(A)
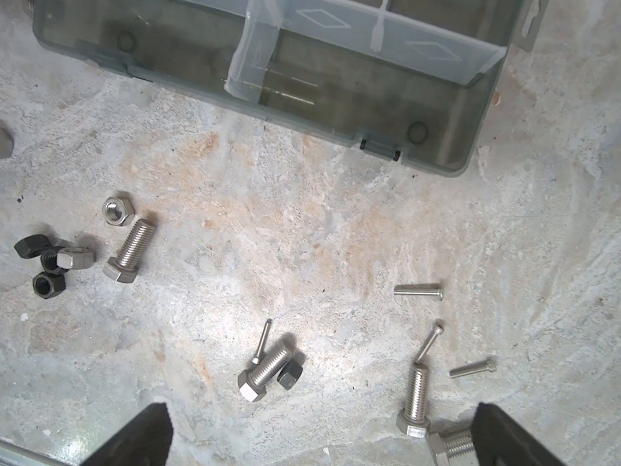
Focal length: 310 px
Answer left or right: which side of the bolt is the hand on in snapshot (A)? Right.
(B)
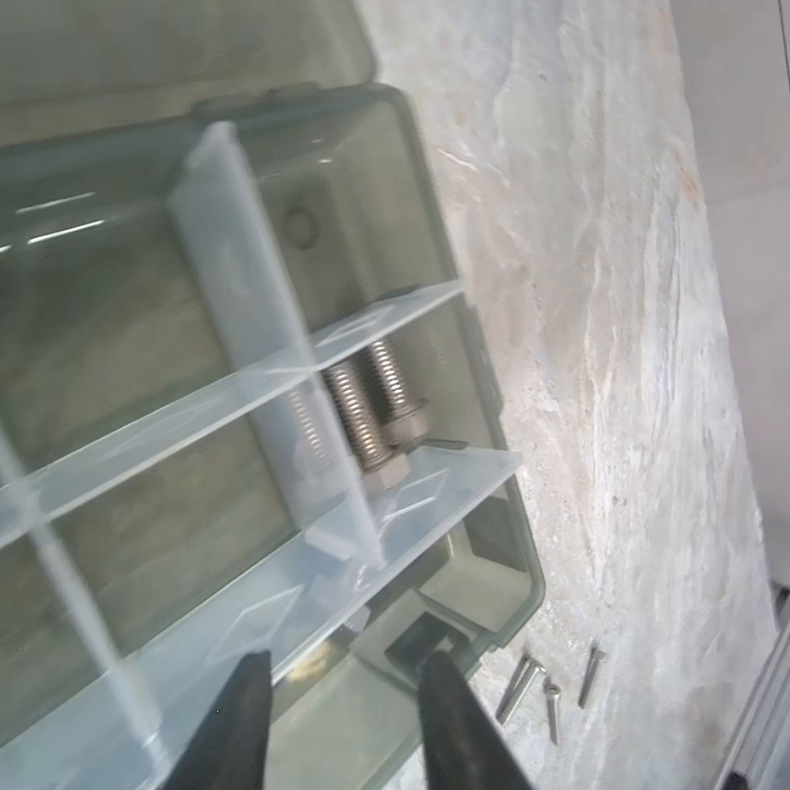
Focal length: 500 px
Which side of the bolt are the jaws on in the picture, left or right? Left.
